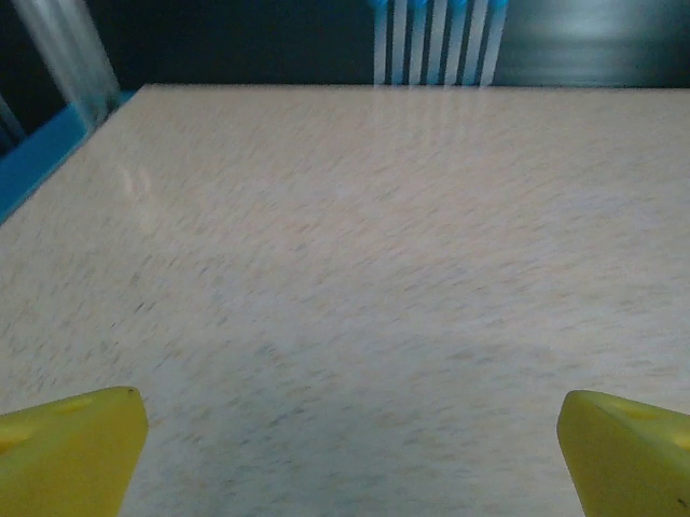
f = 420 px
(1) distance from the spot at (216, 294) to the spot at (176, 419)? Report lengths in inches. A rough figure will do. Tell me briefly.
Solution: Straight-line distance, the spot at (216, 294) to the spot at (176, 419): 3 inches.
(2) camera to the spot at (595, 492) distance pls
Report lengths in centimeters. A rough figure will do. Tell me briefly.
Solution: The camera is separated from the spot at (595, 492) by 8 centimeters.
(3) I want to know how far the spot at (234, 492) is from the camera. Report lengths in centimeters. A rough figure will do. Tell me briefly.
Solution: From the lens, the spot at (234, 492) is about 17 centimeters away.
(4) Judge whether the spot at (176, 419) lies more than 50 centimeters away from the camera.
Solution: no
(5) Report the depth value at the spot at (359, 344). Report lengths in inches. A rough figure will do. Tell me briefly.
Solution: The spot at (359, 344) has a depth from the camera of 9 inches.
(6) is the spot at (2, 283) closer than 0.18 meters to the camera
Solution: no
